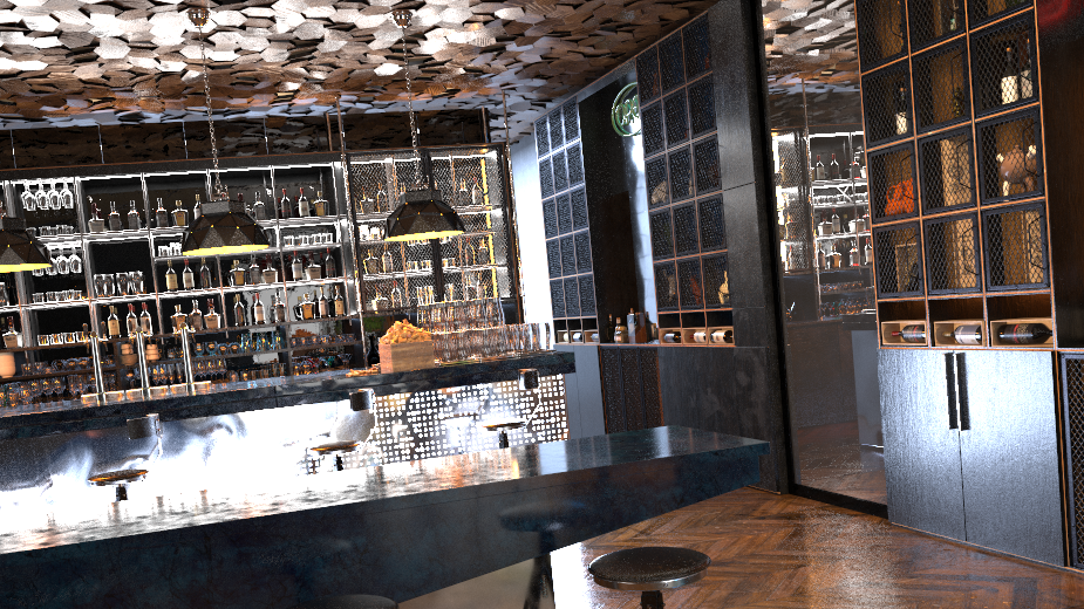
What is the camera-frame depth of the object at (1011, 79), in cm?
510.9
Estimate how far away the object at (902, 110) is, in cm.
588.6
